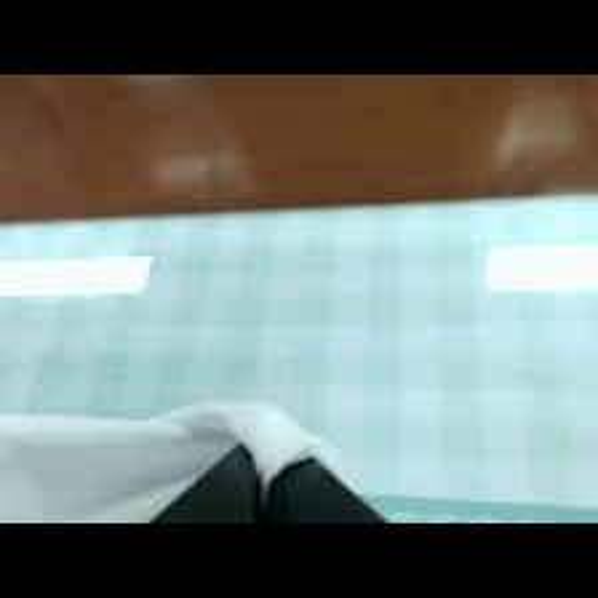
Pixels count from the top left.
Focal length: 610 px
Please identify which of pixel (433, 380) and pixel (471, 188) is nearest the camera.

That would be pixel (433, 380).

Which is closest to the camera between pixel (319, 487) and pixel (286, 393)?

Pixel (319, 487), by the look of it.

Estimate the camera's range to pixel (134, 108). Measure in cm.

Estimated at 92.4 centimeters.

